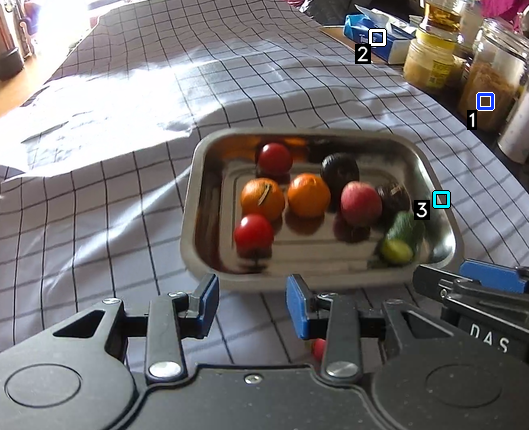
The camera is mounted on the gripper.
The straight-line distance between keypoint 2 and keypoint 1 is 10 in.
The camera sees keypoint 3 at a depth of 10 in.
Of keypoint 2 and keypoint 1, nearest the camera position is keypoint 1.
